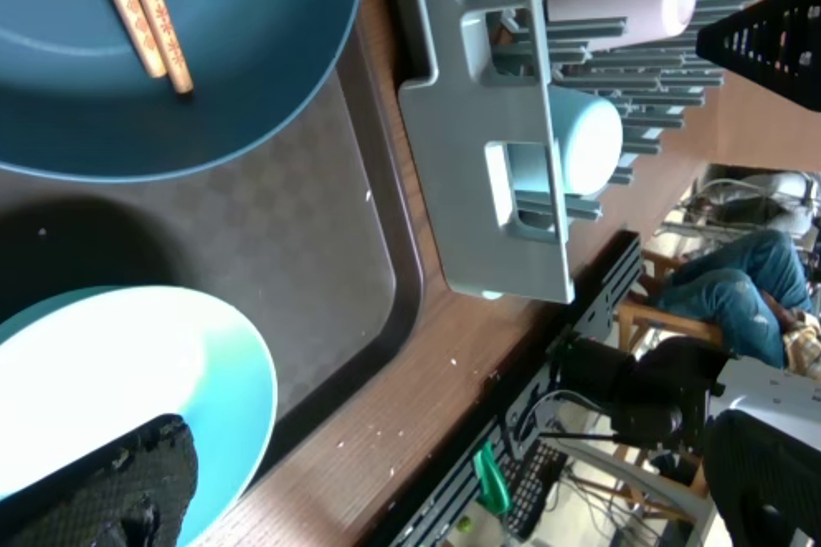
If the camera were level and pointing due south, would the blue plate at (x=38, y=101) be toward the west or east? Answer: East.
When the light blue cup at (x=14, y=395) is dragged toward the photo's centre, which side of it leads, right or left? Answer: Right.
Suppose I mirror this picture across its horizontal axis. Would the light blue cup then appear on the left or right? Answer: Left.
